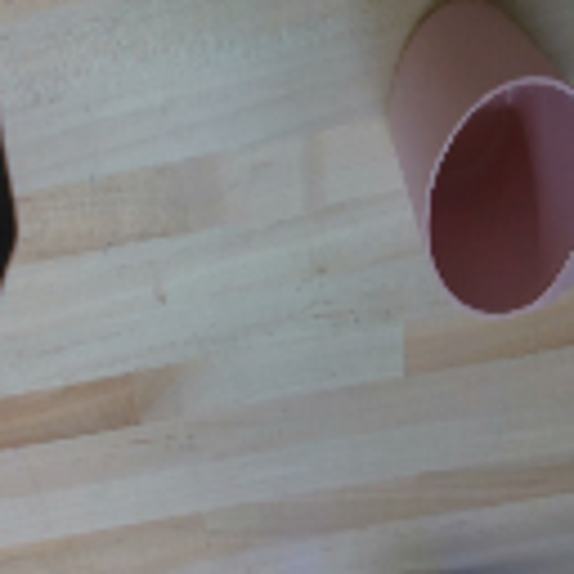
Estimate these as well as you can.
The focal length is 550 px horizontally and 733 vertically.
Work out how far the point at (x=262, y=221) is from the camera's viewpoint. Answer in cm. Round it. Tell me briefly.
It's about 33 cm away.
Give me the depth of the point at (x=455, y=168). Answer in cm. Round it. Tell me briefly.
About 32 cm.
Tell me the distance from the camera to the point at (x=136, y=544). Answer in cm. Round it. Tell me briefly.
Approximately 43 cm.
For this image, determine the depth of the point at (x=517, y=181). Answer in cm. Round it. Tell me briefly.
Looks like 30 cm.
